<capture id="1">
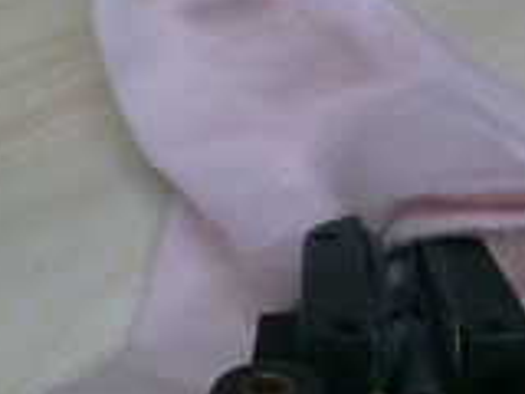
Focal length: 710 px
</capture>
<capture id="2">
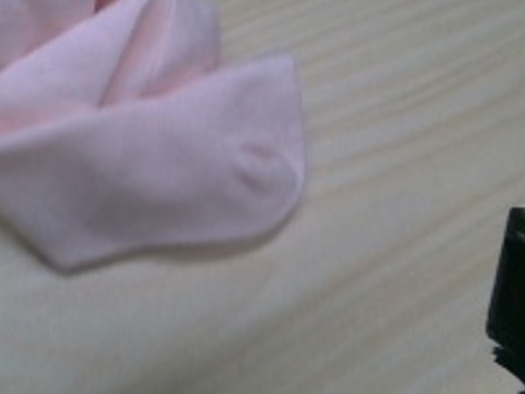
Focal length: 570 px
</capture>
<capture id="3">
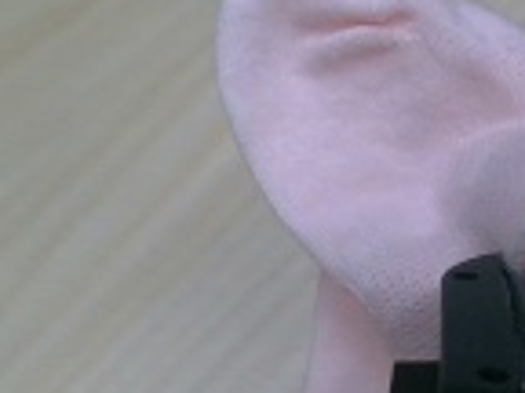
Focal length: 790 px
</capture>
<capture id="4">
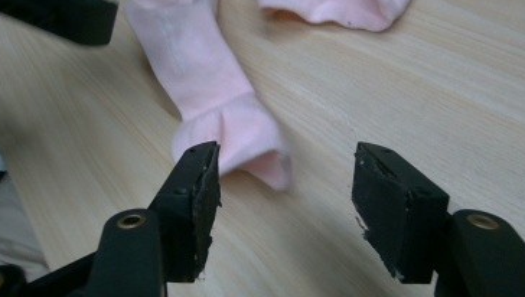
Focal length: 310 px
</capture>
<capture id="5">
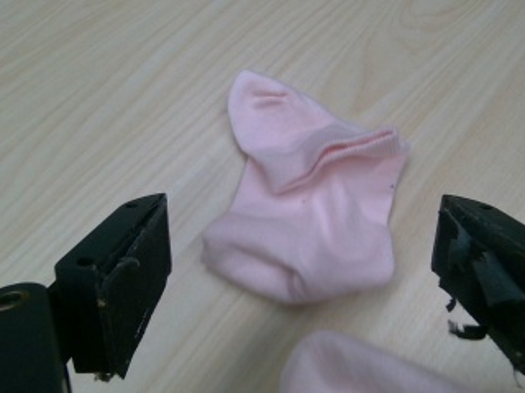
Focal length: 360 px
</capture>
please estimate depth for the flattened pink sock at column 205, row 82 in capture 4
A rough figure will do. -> That's 17 cm.
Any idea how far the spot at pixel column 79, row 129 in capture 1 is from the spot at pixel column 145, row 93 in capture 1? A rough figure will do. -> Roughly 3 cm in a straight line.
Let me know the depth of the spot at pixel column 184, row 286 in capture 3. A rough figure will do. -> Maybe 20 cm.
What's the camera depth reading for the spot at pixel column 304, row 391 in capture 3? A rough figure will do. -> Depth: 18 cm.
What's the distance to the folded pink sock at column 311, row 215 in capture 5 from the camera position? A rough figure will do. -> Its depth is about 18 cm.
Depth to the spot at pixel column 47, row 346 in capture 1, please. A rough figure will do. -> Approximately 11 cm.
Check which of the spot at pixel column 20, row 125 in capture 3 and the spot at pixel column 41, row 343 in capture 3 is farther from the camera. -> The spot at pixel column 20, row 125 in capture 3, I'd say.
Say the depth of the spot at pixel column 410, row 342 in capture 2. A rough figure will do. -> It's 17 cm away.
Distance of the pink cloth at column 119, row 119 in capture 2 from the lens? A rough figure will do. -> Approximately 15 cm.
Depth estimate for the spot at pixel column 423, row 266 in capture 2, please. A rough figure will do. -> I'd estimate 18 cm.
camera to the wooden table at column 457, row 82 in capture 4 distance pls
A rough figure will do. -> That's 14 cm.
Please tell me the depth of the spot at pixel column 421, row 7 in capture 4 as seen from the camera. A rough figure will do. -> Estimated at 17 cm.
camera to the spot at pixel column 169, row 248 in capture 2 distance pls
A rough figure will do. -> 16 cm or so.
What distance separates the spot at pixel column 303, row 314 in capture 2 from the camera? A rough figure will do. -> 16 cm or so.
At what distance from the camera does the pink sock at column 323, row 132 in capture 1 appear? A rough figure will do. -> Depth: 11 cm.
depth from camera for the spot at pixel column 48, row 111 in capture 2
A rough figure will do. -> Approximately 15 cm.
